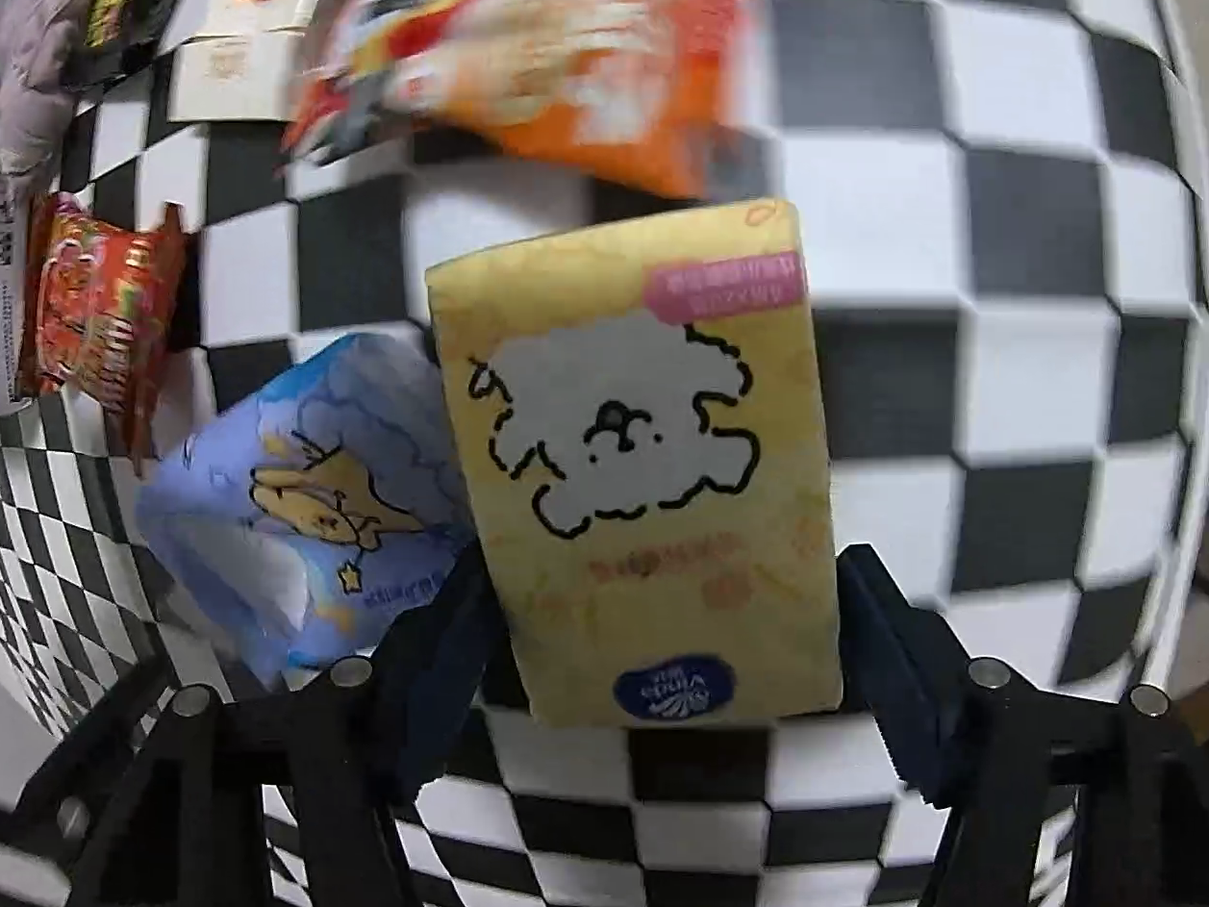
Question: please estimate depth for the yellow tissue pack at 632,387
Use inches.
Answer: It's 3.1 in away.

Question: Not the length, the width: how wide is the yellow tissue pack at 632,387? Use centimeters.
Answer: Around 5.2 cm across.

